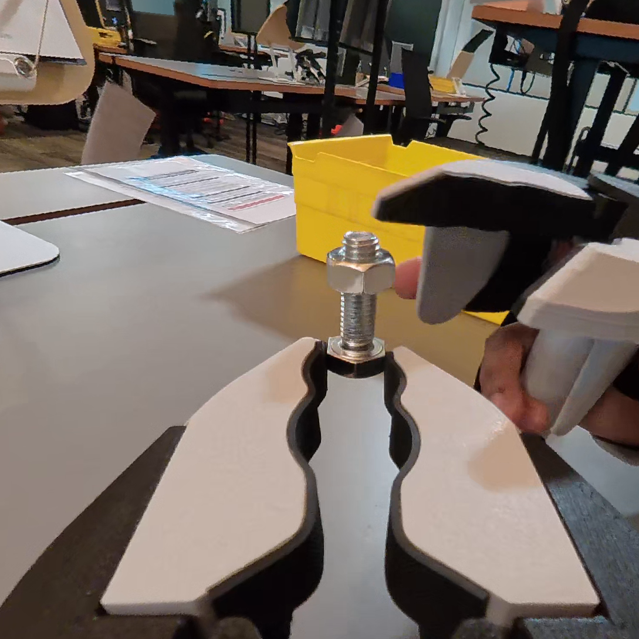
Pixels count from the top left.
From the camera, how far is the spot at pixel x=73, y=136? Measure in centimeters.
428.9 cm
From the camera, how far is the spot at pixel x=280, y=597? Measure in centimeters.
6.7 cm
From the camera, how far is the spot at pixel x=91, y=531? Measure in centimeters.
7.3 cm
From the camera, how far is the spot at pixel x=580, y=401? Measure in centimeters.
12.7 cm
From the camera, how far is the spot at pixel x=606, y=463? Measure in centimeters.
26.3 cm
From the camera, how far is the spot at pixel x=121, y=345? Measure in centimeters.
32.9 cm
